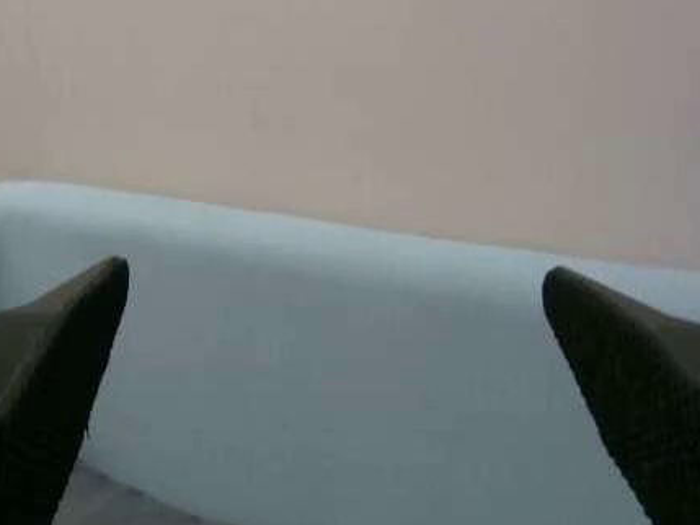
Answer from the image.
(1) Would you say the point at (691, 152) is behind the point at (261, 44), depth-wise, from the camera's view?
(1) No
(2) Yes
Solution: 1
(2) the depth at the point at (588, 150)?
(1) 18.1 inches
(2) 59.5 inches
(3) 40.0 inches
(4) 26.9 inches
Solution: 4
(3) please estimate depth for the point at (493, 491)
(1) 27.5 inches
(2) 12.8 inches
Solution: 1
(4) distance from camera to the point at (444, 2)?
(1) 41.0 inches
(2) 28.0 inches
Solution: 2
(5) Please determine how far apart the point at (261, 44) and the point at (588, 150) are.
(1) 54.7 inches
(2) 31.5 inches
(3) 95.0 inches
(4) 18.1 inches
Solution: 4
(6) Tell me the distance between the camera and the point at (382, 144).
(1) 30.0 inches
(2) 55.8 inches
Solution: 1
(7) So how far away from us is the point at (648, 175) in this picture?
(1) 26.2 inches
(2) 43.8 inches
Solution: 1
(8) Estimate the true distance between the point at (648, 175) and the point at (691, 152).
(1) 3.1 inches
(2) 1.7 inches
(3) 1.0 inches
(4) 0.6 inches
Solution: 2
